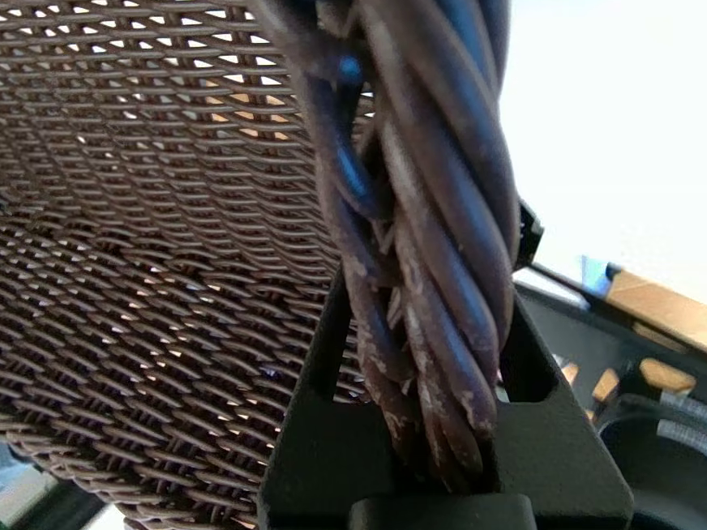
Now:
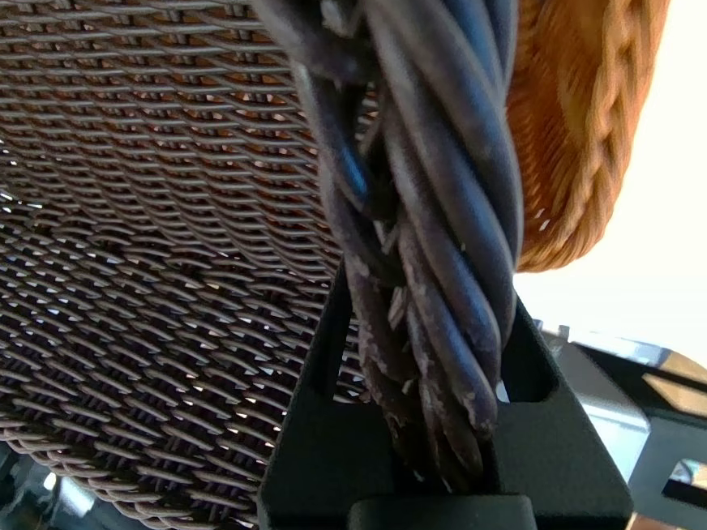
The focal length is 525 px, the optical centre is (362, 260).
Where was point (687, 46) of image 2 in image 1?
out of view
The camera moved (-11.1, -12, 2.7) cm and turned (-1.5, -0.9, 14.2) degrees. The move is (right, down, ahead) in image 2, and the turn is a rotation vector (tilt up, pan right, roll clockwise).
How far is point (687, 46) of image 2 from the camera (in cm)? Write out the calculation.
Same point in image 1: out of view, so can't triangulate
Depth ~ 21.0 cm
